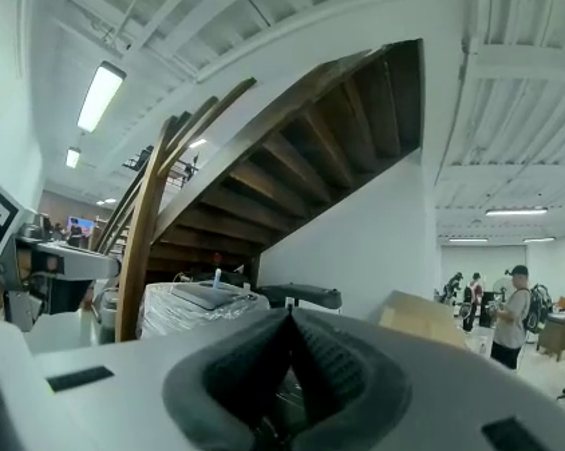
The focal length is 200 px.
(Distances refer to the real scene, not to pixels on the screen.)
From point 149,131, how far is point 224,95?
1259 mm

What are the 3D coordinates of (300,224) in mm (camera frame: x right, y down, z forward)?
(195, -14, 2180)

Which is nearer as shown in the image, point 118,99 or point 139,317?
point 139,317

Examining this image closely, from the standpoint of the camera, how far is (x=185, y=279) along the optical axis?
1795 mm

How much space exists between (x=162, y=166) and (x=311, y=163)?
3.897 feet

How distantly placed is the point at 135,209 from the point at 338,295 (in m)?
1.775

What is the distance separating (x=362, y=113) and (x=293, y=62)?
571mm

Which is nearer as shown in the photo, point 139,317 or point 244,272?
point 139,317

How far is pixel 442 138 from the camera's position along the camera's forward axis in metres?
1.281

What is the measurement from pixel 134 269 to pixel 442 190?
4.027 metres

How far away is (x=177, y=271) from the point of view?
1962 mm

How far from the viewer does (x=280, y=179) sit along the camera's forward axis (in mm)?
1595

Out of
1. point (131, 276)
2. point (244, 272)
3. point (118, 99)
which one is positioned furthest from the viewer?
point (244, 272)

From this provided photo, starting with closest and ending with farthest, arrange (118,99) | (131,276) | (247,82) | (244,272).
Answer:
(247,82), (131,276), (118,99), (244,272)

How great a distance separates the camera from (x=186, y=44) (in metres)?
1.019

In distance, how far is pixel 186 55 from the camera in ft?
3.641

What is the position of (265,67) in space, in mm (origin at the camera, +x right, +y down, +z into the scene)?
(-103, -904, 967)

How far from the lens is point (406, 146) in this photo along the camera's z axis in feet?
5.531

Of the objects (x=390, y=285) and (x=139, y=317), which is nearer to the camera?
(x=139, y=317)

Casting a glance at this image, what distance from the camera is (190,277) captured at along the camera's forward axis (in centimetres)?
179.7

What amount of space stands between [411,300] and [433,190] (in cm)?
148.0

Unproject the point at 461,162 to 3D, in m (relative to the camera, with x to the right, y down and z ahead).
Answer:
(2.156, -0.732, 1.870)

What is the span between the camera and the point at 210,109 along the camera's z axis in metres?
1.232
